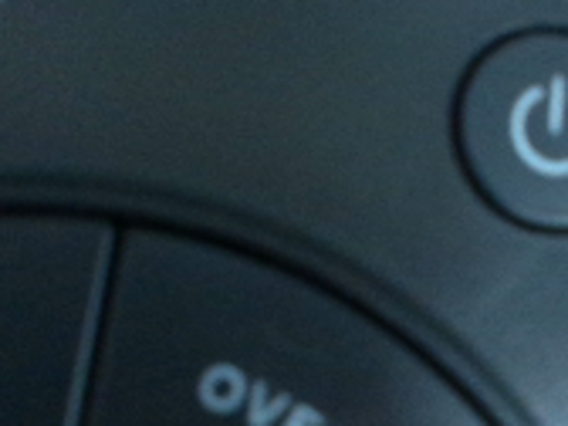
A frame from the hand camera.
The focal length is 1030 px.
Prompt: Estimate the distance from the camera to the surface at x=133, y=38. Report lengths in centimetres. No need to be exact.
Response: 6 cm.

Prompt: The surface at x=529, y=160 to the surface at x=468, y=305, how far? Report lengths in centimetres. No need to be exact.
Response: 1 cm.

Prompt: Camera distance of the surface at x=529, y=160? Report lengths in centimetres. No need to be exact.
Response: 6 cm.

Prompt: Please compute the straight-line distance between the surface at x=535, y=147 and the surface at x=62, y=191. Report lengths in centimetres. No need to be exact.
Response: 3 cm.

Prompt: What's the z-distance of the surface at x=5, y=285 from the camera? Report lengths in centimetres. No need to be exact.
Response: 5 cm.

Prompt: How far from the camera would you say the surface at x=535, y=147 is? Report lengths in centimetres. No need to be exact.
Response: 6 cm.

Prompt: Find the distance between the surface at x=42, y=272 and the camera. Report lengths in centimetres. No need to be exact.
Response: 5 cm.

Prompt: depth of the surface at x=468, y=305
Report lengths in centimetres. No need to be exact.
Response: 6 cm.

